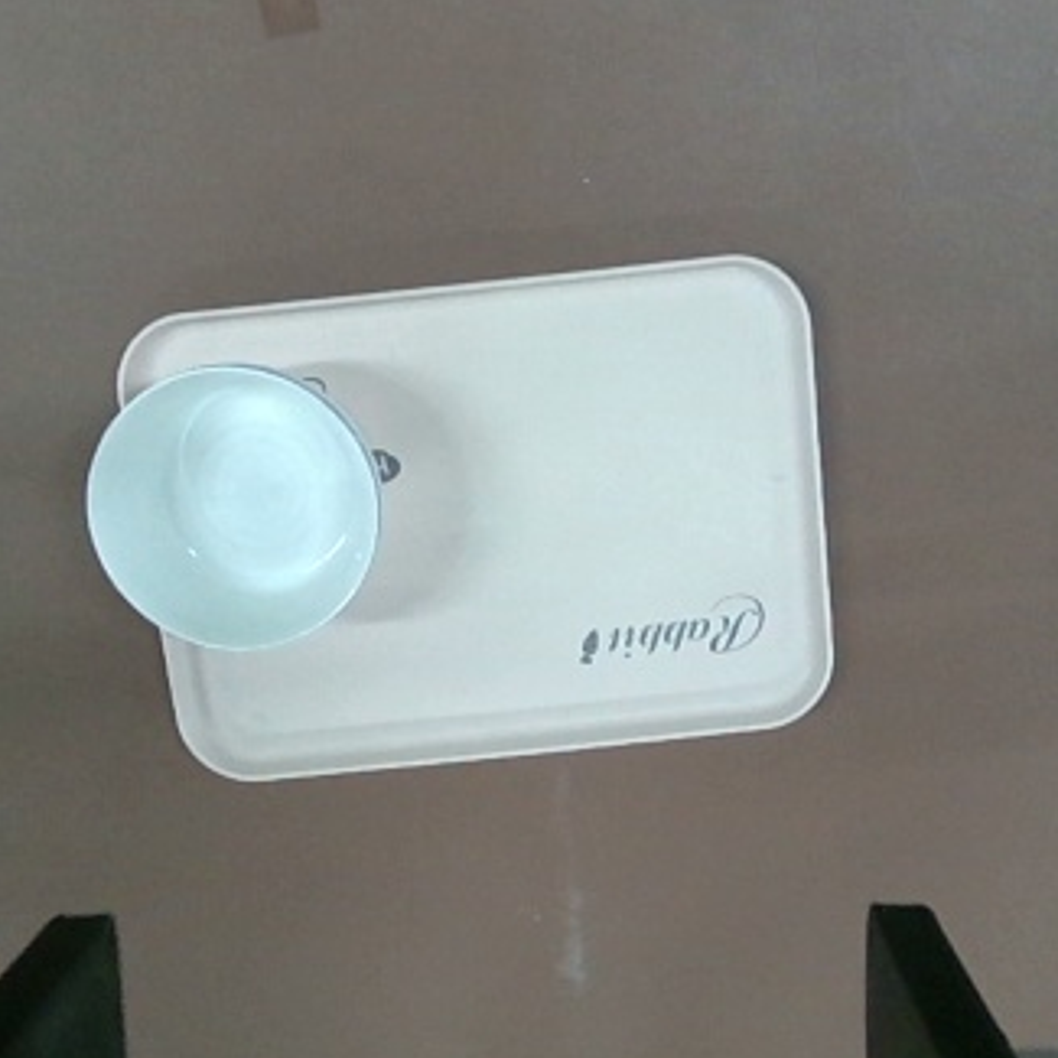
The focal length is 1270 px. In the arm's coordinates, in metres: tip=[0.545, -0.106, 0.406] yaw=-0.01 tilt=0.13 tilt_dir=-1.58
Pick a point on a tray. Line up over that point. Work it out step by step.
Tray: pixel (607, 476)
Going straight down, the gripper lands at: (555, 397)
Gap right in the image ~ 0.022 m
Gap up in the image ~ -0.037 m
Image right, in the arm's axes = (cos(yaw), sin(yaw)) = (cos(-0.01), sin(-0.01)) = (1.000, -0.010)
Image up, in the arm's axes = (-sin(yaw), cos(yaw)) = (0.010, 1.000)
Move = gap right * image right + gap up * image up = 0.022 * (1.000, -0.010) + (-0.037) * (0.010, 1.000) = (0.022, -0.037) m
Target = tip + move = (0.545, -0.106) + (0.022, -0.037) = (0.567, -0.143) m
Length of the move = sqrt(0.022**2 + (-0.037)**2) = 0.043 m
Lined up already (within 0.02 m)? 0.043 >= 0.02, so no
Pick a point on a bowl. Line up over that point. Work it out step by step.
Bowl: pixel (229, 509)
Going straight down, the gripper lands at: (555, 397)
Gap right in the image ~ -0.144 m
Gap up in the image ~ -0.042 m
Image right, in the arm's axes = (cos(yaw), sin(yaw)) = (cos(-0.01), sin(-0.01)) = (1.000, -0.010)
Image up, in the arm's axes = (-sin(yaw), cos(yaw)) = (0.010, 1.000)
Move = gap right * image right + gap up * image up = -0.144 * (1.000, -0.010) + (-0.042) * (0.010, 1.000) = (-0.144, -0.041) m
Target = tip + move = (0.545, -0.106) + (-0.144, -0.041) = (0.401, -0.147) m
Length of the move = sqrt((-0.144)**2 + (-0.041)**2) = 0.150 m
Lined up already (within 0.02 m)? 0.150 >= 0.02, so no
